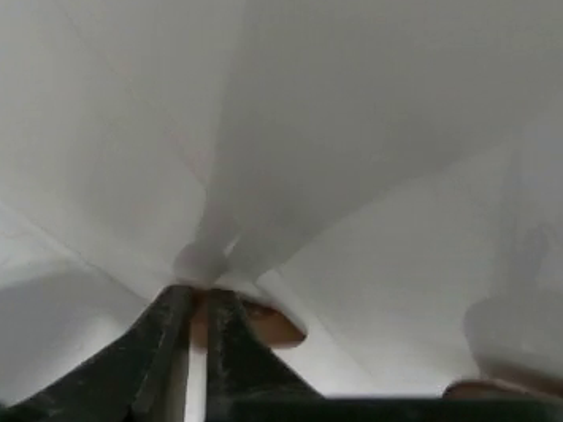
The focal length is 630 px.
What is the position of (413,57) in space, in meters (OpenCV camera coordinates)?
(0.020, -0.024, 0.100)

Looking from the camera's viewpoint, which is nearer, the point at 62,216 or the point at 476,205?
the point at 476,205

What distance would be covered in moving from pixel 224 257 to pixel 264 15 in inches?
2.48

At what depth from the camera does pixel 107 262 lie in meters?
0.148

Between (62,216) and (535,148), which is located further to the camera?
(62,216)

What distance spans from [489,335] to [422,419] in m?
0.112

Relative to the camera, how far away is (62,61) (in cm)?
12.0

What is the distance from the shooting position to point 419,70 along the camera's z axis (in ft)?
0.333

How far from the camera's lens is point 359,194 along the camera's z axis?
0.122 meters

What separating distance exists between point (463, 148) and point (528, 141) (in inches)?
0.40

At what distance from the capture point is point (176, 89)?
118 mm

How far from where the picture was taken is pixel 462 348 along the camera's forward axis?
0.477 ft

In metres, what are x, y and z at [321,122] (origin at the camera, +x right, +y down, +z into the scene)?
(0.007, -0.016, 0.113)

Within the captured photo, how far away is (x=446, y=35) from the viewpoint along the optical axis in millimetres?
97

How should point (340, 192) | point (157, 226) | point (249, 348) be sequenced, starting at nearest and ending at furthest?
point (249, 348), point (340, 192), point (157, 226)

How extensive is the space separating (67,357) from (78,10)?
9.0 centimetres

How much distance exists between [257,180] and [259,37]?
0.106ft

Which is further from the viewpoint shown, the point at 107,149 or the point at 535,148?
the point at 107,149

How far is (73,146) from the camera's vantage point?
0.133 m

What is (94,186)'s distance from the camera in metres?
0.135

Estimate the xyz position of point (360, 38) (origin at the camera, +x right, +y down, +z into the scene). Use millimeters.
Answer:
(12, -27, 100)

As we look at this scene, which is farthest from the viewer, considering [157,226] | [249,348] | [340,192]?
[157,226]

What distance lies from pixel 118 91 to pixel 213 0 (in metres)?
0.030
